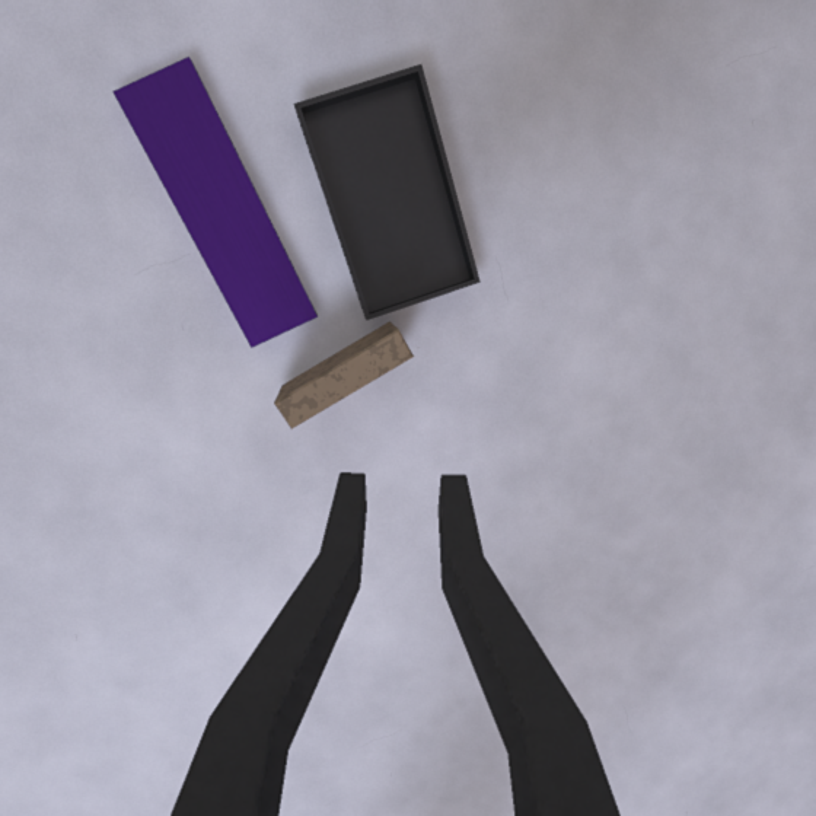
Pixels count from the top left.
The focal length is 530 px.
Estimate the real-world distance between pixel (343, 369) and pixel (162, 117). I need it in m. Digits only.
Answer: 0.118
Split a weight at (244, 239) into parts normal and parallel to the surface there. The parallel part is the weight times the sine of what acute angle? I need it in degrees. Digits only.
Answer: 0
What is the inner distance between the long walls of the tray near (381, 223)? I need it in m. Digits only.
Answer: 0.047
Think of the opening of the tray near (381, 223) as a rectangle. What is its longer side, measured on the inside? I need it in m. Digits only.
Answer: 0.082
